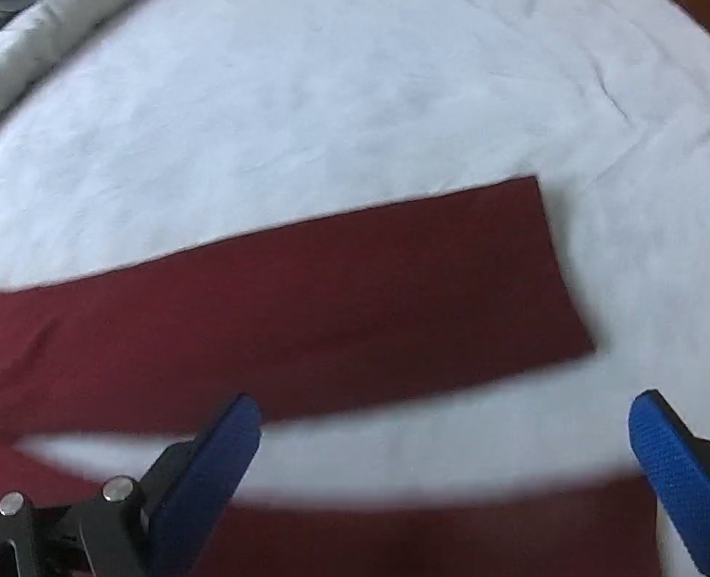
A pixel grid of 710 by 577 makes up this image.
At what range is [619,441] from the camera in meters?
0.21

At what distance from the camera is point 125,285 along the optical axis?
1.092 feet

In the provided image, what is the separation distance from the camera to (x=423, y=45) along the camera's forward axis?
17.35 inches

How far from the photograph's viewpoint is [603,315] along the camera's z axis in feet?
0.81

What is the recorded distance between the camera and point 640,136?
12.36 inches

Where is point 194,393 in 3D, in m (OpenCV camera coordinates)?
(-0.105, 0.066, 0.270)

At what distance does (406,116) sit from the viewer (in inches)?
14.70

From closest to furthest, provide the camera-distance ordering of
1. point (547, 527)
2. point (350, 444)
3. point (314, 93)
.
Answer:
point (547, 527) → point (350, 444) → point (314, 93)

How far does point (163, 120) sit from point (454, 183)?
1.157 feet

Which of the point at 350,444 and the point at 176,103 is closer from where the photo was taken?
the point at 350,444

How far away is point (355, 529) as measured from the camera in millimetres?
213

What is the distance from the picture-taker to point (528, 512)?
7.89 inches

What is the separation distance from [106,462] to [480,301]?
273 mm

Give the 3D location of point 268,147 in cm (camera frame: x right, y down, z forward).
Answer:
(-8.1, -12.5, 38.8)

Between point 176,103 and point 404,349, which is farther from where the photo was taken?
point 176,103

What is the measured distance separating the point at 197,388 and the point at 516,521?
20.3 cm

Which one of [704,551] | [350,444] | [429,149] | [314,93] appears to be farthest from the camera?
[314,93]

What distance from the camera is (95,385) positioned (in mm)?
287

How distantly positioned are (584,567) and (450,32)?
0.52 meters

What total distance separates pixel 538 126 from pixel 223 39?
455mm

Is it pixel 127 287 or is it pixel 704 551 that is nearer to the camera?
pixel 704 551

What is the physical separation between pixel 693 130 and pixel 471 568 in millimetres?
405

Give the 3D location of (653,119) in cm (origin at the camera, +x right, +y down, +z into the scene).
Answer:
(26.8, -15.8, 32.3)
